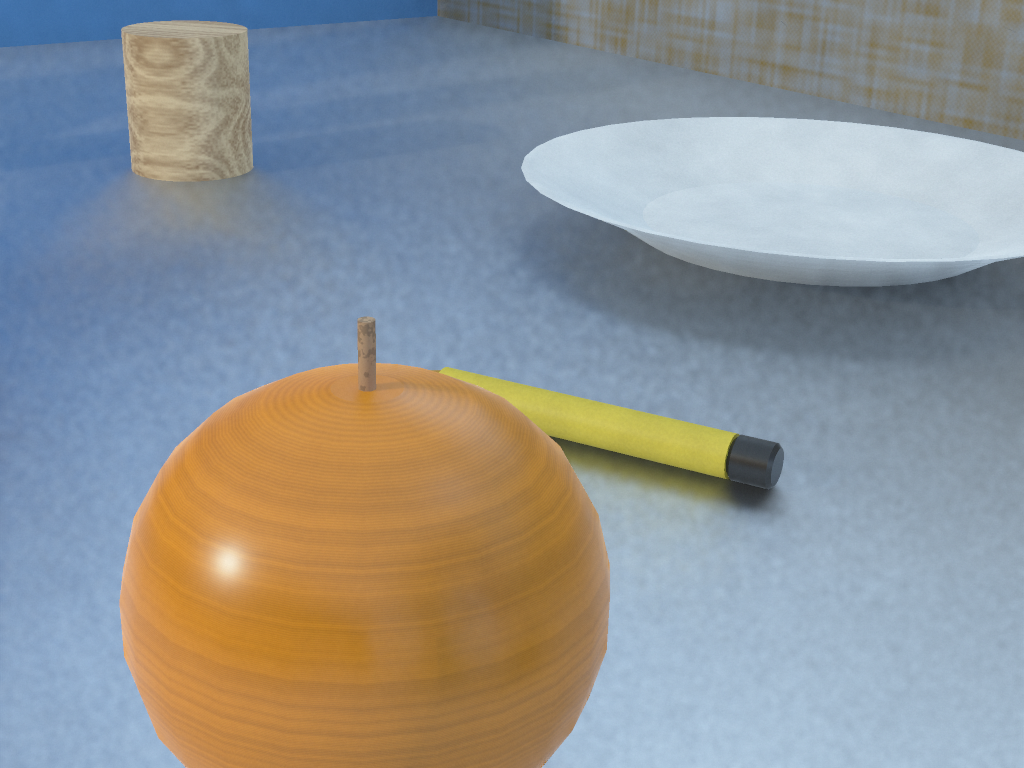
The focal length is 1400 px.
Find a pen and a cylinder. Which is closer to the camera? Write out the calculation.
Pen: pixel (640, 432), depth: about 32.7 cm
Cylinder: pixel (188, 100), depth: about 55.5 cm
Compare the depths: 32.7 < 55.5
Answer: pen
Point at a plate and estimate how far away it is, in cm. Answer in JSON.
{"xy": [795, 196], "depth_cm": 55.5}
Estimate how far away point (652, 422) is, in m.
0.327
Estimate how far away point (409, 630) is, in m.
0.174
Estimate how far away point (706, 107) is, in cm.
74.4
